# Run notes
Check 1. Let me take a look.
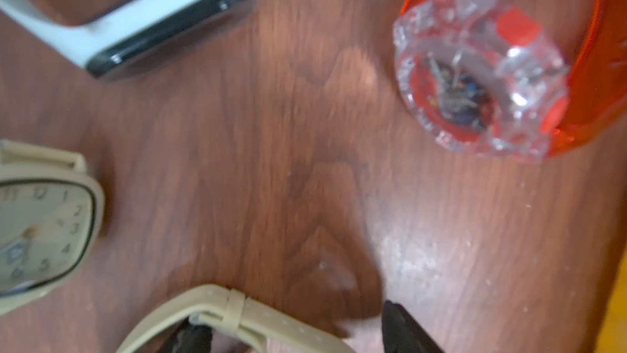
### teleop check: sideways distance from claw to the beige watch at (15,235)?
Left 0.070 m

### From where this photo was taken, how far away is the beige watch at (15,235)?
~0.064 m

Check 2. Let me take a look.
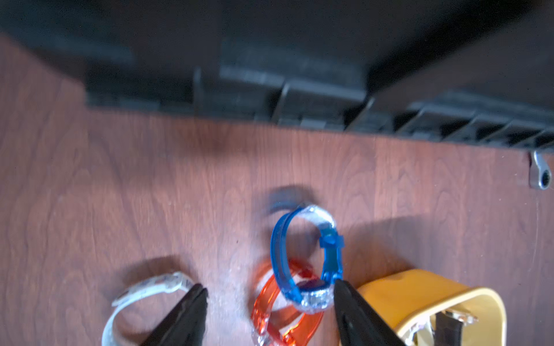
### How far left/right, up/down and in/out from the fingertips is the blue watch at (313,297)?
Right 0.030 m, down 0.058 m, forward 0.031 m

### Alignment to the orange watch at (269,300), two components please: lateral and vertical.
Left 0.004 m, down 0.073 m

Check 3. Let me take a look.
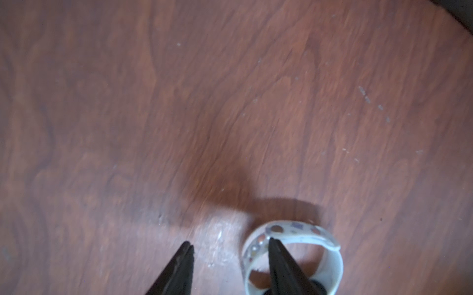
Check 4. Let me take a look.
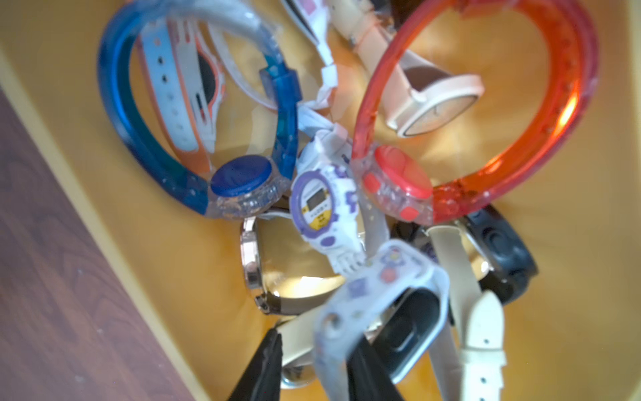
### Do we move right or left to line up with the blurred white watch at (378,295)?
Right

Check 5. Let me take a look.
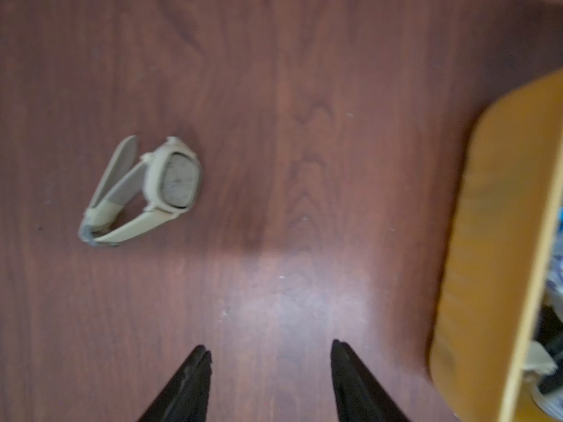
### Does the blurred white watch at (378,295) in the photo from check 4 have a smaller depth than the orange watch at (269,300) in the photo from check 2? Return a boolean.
True

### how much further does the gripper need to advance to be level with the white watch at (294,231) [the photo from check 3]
~0.010 m

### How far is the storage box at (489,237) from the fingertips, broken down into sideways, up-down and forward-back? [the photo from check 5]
Right 0.124 m, up 0.015 m, forward 0.054 m

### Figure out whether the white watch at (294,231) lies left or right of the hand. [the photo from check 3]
Right

